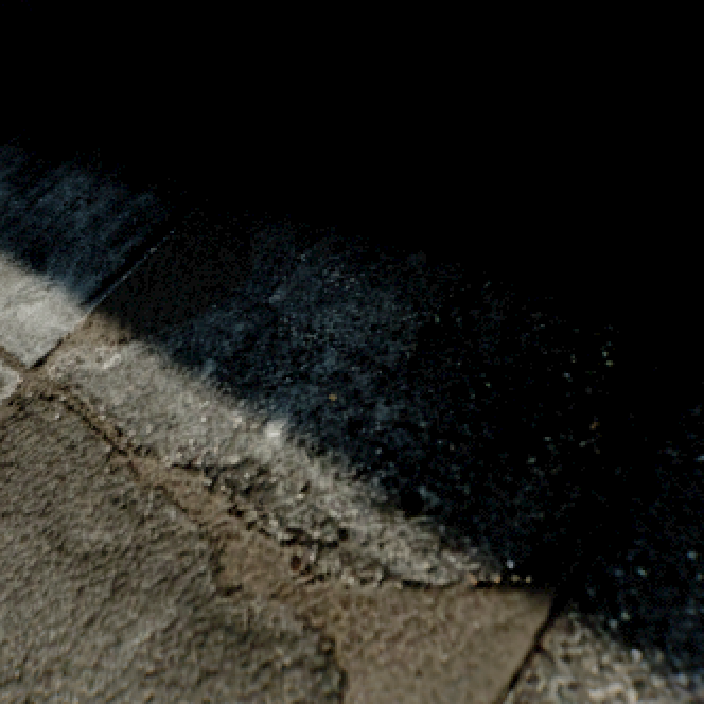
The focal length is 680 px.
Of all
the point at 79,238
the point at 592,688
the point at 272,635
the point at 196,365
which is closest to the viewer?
the point at 592,688

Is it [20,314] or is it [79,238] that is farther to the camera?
[79,238]

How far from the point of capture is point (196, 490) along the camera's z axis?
200 cm

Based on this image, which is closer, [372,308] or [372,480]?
[372,480]

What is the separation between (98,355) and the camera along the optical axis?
2487 mm

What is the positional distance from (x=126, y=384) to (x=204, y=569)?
2.60 ft

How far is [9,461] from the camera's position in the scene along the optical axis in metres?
2.29

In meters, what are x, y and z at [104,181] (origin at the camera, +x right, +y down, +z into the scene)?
(-1.24, -0.86, 3.25)

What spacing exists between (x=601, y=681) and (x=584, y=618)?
0.12 meters

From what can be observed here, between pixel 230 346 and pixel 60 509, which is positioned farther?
pixel 230 346

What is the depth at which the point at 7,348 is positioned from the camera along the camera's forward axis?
8.75ft

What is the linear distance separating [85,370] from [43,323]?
0.42 metres

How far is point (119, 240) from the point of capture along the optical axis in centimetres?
290

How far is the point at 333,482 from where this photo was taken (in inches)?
74.7

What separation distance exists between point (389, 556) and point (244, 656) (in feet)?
1.38

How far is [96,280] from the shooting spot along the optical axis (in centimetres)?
277

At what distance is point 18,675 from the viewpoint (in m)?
1.81

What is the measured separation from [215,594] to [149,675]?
240 millimetres

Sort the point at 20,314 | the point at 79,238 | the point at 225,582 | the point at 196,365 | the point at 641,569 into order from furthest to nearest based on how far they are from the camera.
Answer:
the point at 79,238
the point at 20,314
the point at 196,365
the point at 225,582
the point at 641,569

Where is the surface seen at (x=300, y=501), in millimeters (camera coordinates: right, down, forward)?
(-151, 405, 1892)

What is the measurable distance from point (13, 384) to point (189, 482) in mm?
986

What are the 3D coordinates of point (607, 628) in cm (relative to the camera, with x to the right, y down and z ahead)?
(53, 57, 152)

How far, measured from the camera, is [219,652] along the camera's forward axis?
5.60ft
